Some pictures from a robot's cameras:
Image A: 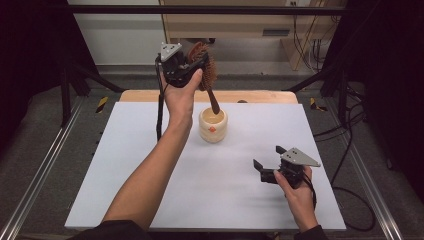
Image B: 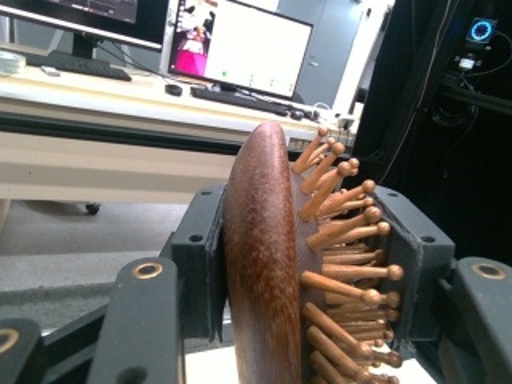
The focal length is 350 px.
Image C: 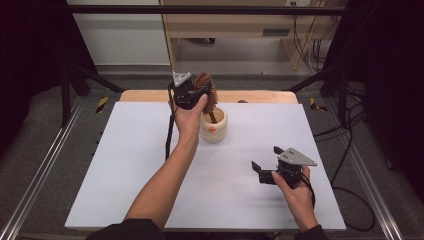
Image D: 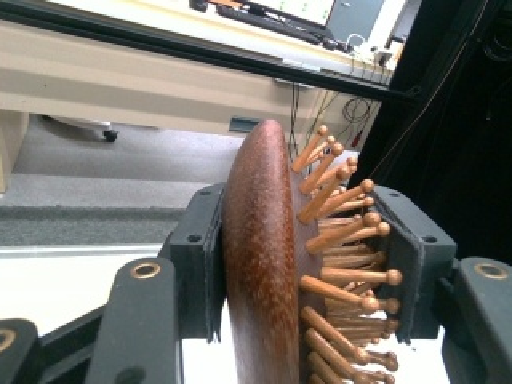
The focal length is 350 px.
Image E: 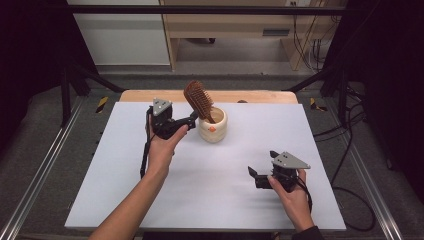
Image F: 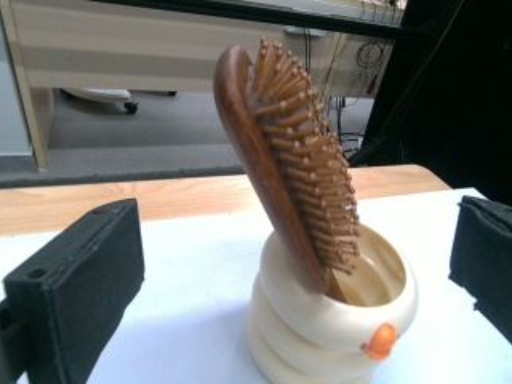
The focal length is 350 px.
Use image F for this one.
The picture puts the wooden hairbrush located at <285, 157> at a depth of 14 centimetres.
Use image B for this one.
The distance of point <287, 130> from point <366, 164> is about 36 centimetres.
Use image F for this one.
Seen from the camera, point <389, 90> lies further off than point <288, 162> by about 123 centimetres.
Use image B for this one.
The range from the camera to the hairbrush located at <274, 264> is 7 centimetres.
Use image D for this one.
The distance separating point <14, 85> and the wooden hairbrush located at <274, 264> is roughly 132 centimetres.
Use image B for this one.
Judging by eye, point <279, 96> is 174 centimetres from the camera.
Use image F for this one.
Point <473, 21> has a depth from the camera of 116 centimetres.
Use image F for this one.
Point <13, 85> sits 113 centimetres from the camera.
